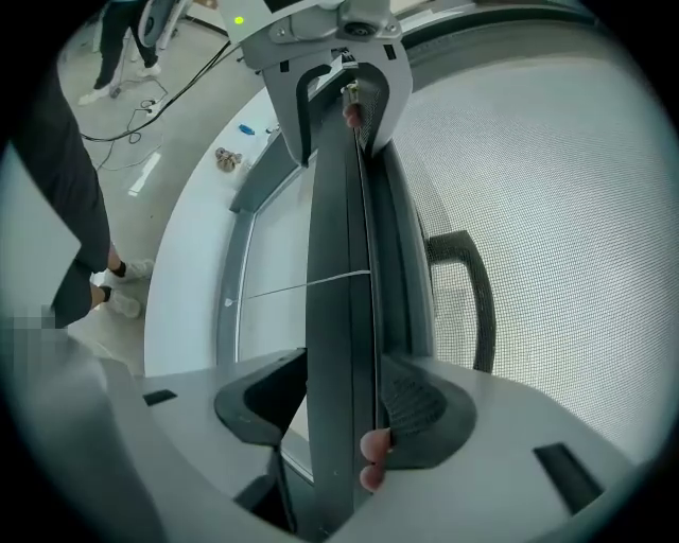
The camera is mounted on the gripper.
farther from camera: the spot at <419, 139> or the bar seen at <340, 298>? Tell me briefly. That would be the spot at <419, 139>.
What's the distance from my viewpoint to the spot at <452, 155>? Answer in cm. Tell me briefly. Approximately 16.6 centimeters.
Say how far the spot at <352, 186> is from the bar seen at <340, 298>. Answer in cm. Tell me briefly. Just about 10.9 centimeters.
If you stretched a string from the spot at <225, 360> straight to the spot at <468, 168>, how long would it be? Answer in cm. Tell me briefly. I get 86.9 centimeters.
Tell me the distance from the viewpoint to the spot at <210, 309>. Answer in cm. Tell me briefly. I'd estimate 54.2 centimeters.
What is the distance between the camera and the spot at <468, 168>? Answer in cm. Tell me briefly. That's 15.1 centimeters.
